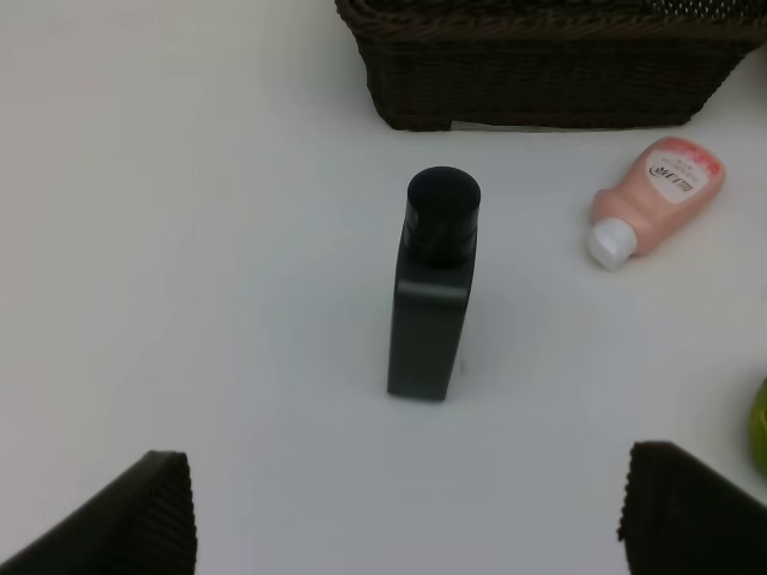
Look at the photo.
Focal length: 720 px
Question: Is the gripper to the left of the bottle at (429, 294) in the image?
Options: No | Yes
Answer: Yes

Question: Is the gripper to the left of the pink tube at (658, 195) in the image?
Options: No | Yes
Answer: Yes

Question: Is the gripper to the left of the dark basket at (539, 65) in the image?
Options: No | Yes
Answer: Yes

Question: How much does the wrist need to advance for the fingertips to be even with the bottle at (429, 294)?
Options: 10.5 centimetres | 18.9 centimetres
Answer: 18.9 centimetres

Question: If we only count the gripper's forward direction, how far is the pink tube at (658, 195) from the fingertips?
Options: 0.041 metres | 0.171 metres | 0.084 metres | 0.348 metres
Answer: 0.348 metres

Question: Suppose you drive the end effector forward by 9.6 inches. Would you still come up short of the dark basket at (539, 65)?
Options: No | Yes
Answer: Yes

